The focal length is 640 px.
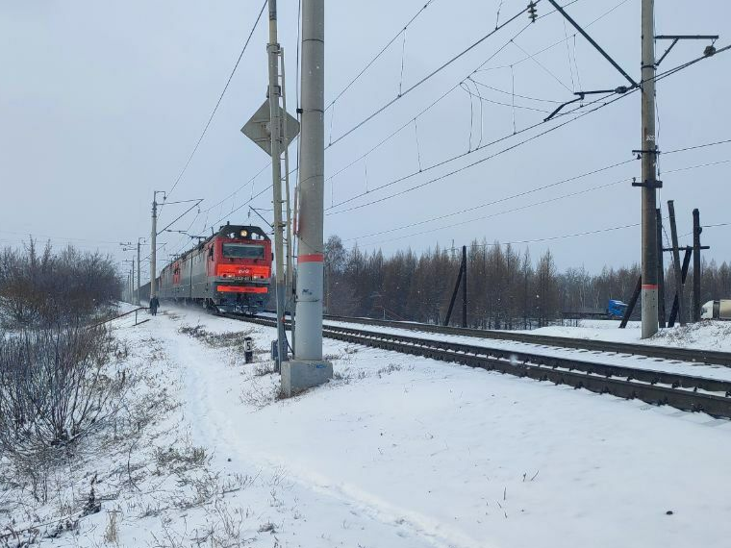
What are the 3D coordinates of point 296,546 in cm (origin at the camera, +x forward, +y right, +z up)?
(455, -49, -195)

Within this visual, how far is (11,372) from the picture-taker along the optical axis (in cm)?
1123

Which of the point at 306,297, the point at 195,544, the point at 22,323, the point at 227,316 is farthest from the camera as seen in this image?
the point at 227,316

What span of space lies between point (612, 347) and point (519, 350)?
1.99 metres

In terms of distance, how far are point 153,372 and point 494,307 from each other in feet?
160

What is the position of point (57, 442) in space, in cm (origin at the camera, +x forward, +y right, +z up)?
(1091, -531, -291)

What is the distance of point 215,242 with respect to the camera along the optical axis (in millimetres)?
29875

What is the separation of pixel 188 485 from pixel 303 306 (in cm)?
449

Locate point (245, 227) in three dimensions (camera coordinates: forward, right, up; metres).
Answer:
(30.43, -5.73, 2.23)

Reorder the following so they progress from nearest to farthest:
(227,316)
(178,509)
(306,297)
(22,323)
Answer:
(178,509) → (306,297) → (22,323) → (227,316)

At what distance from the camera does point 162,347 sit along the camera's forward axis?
22.4m

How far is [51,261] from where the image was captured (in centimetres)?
3293

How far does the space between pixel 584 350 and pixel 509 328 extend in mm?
46264

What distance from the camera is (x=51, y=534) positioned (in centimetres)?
632

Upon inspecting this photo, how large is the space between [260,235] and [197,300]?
27.6 feet

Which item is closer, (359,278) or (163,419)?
(163,419)

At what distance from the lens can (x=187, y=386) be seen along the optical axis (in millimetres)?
13931

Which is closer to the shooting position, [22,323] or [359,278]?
[22,323]

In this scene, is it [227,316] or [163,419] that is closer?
[163,419]

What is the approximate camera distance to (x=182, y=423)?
1030 cm

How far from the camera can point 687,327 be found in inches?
698

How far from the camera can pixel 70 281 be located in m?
33.1

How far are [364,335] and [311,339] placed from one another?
28.5 ft
